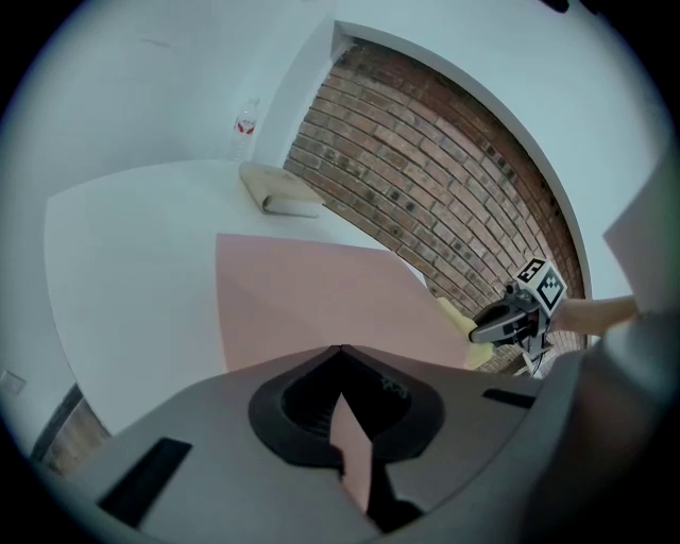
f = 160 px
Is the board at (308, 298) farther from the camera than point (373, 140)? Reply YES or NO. NO
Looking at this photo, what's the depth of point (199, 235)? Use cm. 18.5 centimeters
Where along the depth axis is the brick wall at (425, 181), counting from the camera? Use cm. 55.9 centimeters
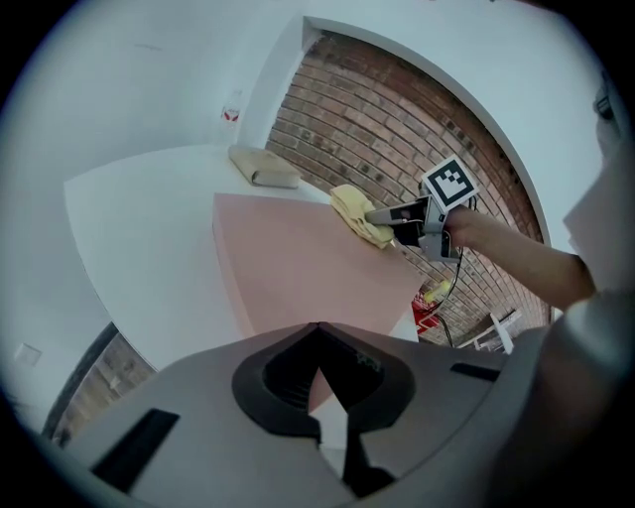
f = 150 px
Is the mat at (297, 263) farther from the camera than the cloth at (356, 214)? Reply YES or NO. NO
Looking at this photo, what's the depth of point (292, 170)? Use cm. 41.5 centimeters
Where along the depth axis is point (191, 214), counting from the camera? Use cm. 19.8 centimeters
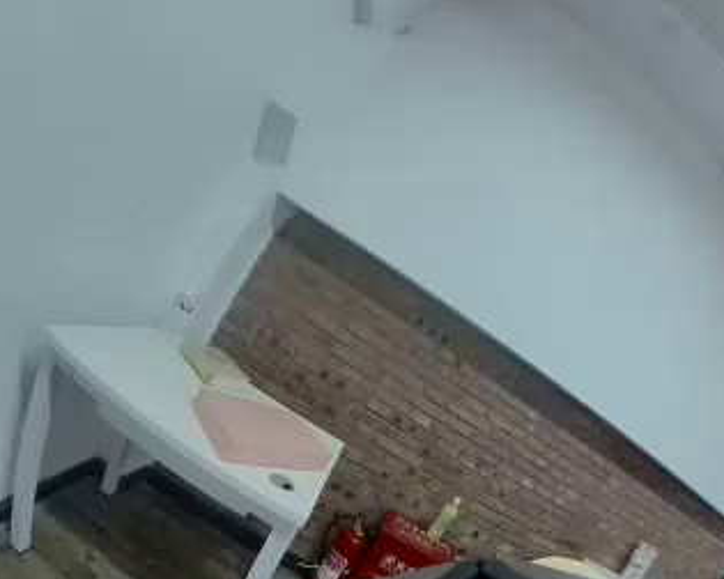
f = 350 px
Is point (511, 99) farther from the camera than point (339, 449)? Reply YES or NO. YES
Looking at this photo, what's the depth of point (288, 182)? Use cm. 148.0 centimeters
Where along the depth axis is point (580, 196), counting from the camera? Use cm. 141.6 centimeters
